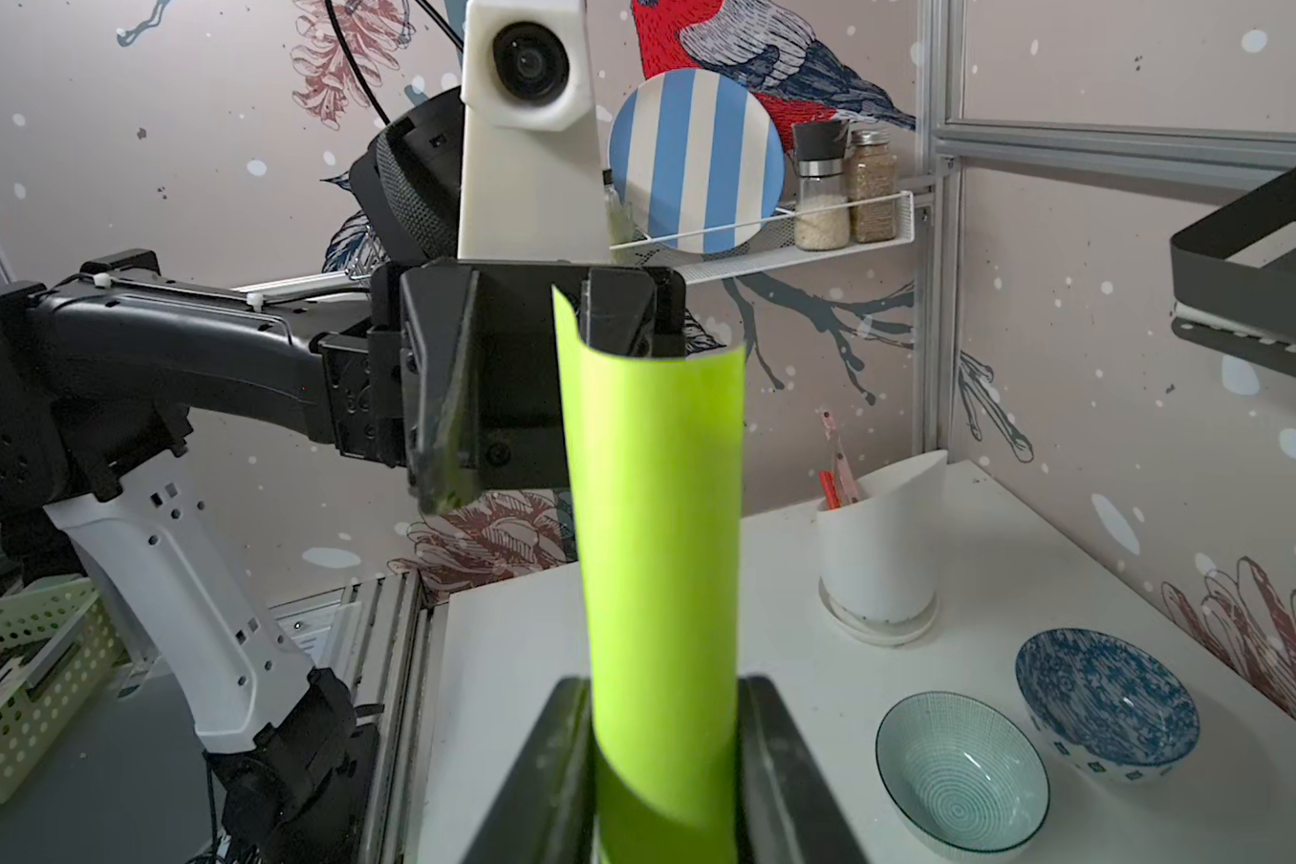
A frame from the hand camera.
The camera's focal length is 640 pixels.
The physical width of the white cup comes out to 11.1 cm.
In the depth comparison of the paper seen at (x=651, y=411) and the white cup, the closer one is the paper.
